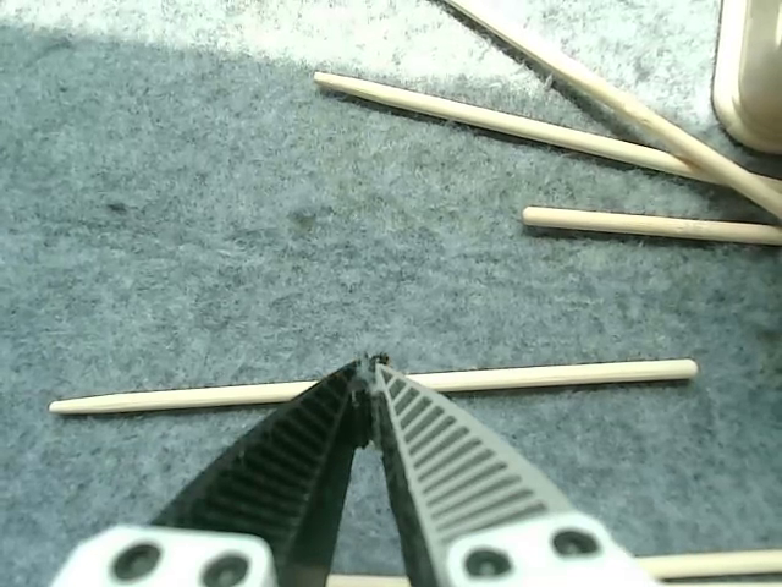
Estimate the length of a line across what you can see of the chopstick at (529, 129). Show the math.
Physical span ≈ 12.5 cm
Opposite edges: (314, 77), (704, 171)
Span in pixels = sqrt((704 - 314)^2 + (171 - 77)^2) = 401 px
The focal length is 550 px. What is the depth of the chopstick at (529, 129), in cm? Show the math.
Distance = focal length * physical span / span in pixels = 550 * 12.5 / 401 = 17.1 cm
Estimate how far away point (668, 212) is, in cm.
16.9
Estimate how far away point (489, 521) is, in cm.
7.8
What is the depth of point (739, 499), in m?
0.154
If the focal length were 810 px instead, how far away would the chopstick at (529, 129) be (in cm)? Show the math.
Distance = focal length * physical span / span in pixels = 810 * 12.5 / 401 = 25.2 cm
